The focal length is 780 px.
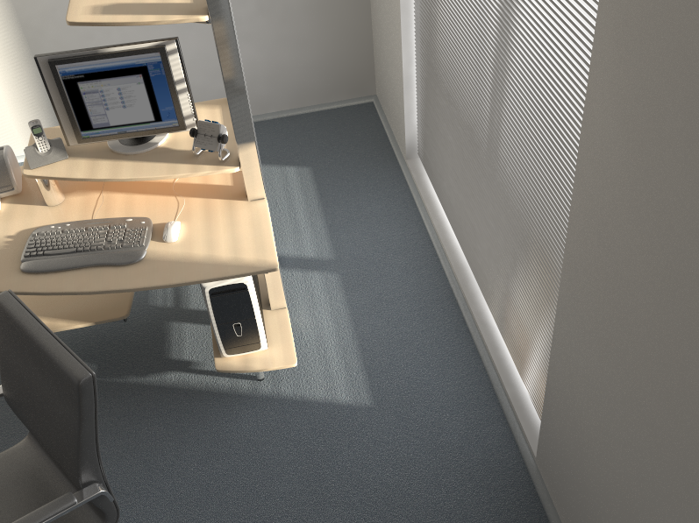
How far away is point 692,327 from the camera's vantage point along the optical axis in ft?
5.07

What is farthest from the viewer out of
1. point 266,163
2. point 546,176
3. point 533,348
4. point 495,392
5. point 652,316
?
point 266,163

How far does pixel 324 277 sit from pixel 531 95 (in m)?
1.61

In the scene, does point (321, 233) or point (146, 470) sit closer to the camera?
point (146, 470)

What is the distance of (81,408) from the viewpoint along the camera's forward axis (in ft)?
6.49

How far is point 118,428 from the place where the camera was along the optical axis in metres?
3.13

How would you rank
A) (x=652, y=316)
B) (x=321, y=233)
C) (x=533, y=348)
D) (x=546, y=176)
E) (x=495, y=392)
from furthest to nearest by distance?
(x=321, y=233) → (x=495, y=392) → (x=533, y=348) → (x=546, y=176) → (x=652, y=316)

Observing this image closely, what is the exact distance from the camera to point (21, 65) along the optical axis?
439cm

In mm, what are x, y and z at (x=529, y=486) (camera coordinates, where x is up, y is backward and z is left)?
(-808, -2785, -644)

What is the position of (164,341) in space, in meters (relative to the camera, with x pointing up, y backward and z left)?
(-0.36, -3.48, 0.84)

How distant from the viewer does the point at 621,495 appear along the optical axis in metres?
2.07

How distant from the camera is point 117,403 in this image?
3230mm

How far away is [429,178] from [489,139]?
3.91 ft

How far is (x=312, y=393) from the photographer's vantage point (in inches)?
125

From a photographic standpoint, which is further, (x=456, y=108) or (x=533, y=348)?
(x=456, y=108)

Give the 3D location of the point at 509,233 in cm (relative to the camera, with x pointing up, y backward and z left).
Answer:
(10, -286, -58)

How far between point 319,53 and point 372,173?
2.90 ft

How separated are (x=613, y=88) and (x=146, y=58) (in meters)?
1.74

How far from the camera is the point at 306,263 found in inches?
150

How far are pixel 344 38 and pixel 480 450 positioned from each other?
272cm

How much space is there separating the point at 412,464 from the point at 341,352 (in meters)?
0.64

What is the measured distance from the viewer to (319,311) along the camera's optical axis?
3547mm
